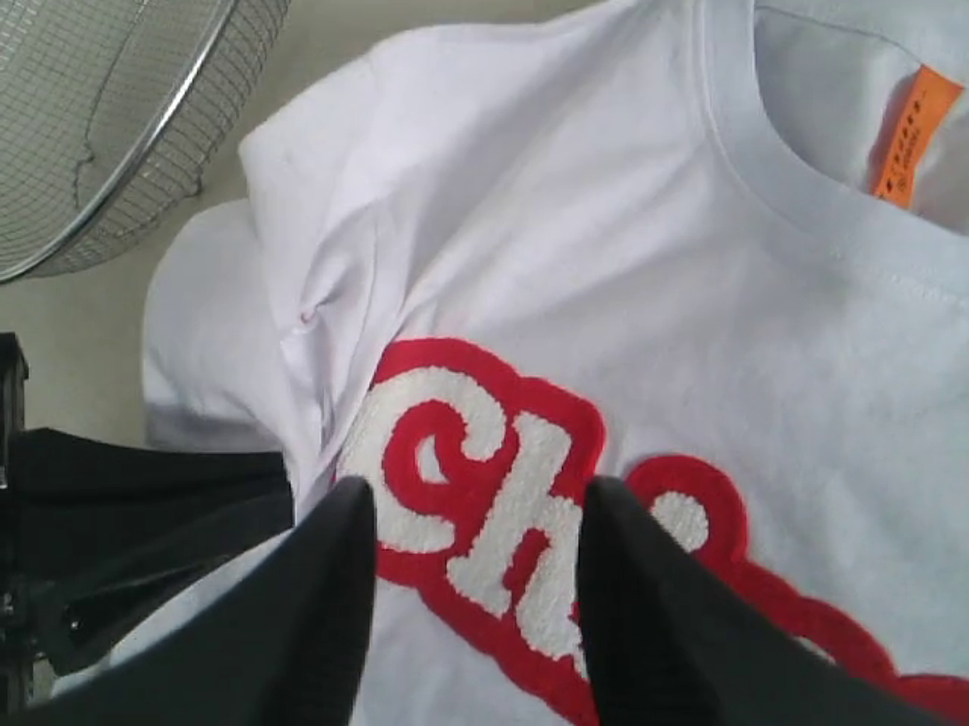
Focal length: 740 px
Imagine someone sliding the white T-shirt at (523, 260) over to the small orange neck tag. Right or left, in the image? right
In this image, which way should the gripper move vertically to get farther from the small orange neck tag? Answer up or down. down
Tell me if the small orange neck tag is up or down from the white T-shirt at (523, 260) in this photo. up
